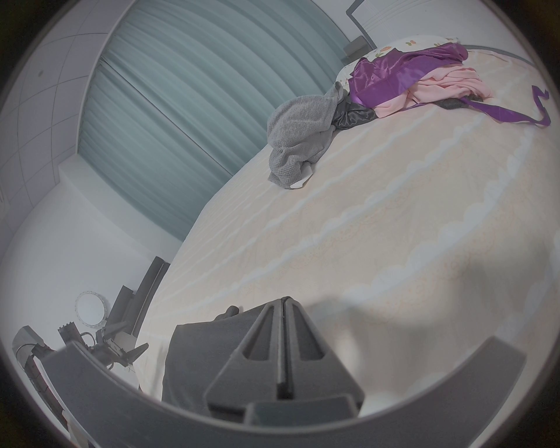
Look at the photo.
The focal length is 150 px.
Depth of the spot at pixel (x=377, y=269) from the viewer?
9.8 centimeters.
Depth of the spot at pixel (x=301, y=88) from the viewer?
101.1 centimeters.
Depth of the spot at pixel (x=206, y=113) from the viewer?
112.7 centimeters.
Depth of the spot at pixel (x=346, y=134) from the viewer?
26.8 centimeters.
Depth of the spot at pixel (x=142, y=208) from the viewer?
180.3 centimeters.
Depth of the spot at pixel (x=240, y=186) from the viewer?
67.9 centimeters.
